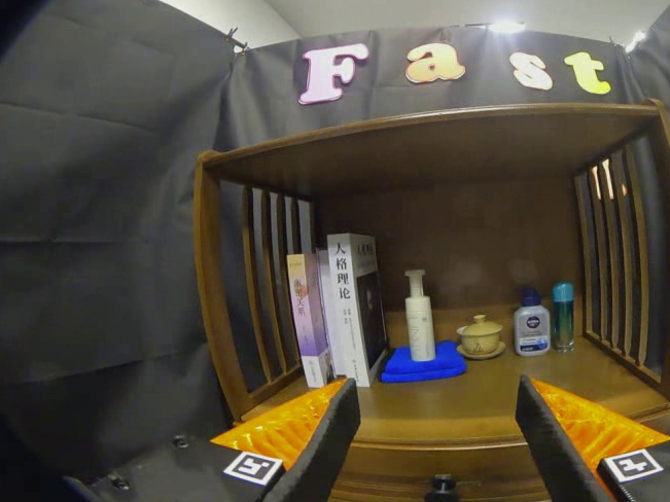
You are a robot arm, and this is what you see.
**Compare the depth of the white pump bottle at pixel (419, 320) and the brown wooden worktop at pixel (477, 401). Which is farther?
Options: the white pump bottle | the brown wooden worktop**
the white pump bottle

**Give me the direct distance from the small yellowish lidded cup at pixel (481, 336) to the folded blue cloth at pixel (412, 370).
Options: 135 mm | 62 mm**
135 mm

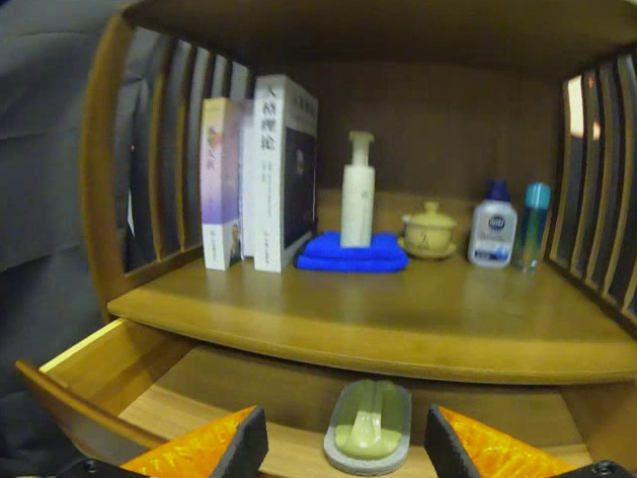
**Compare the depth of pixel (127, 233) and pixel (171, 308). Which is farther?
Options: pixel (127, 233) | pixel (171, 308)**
pixel (127, 233)

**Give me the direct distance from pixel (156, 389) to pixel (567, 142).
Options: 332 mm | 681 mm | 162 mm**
681 mm

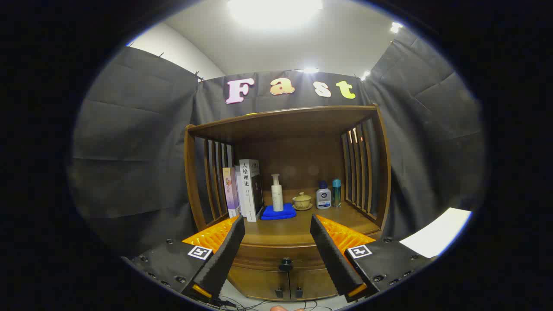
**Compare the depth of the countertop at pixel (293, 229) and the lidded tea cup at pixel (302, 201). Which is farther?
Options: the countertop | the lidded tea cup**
the lidded tea cup

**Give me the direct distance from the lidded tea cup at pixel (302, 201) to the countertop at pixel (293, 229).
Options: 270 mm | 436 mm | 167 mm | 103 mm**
167 mm

